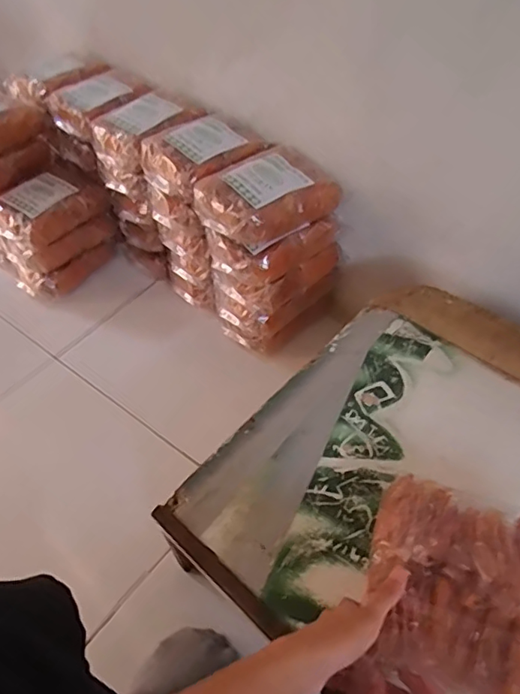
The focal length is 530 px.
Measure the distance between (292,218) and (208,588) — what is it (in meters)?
0.500

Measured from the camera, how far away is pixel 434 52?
53.6 centimetres

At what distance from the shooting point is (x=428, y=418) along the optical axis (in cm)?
60.7

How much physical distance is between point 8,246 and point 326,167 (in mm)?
606

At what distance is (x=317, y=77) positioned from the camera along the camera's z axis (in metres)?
0.691

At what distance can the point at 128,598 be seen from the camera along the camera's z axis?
662 millimetres

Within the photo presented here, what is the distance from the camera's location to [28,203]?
93.4 centimetres

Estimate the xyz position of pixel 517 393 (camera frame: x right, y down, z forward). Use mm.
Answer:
(300, 55, 617)

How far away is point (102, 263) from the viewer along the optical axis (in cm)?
105.1

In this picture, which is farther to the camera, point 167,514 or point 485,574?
point 167,514

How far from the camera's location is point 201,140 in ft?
2.624

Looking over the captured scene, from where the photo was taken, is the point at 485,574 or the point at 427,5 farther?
the point at 427,5

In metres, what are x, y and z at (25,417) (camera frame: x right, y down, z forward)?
(-0.369, 0.110, 0.826)

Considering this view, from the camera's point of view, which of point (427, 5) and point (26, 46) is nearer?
point (427, 5)

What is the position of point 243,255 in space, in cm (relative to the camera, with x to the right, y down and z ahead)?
(-2.3, -13.0, 75.2)

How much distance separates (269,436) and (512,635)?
297 millimetres

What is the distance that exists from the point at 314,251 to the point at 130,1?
28.65 inches

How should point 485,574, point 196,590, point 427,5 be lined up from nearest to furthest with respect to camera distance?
point 485,574, point 427,5, point 196,590

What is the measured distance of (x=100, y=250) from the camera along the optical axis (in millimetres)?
1037

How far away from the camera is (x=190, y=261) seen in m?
0.905

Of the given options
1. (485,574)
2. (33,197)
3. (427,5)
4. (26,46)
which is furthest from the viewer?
(26,46)

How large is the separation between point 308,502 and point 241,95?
2.072ft

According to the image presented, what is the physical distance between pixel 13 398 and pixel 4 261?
33.1 cm
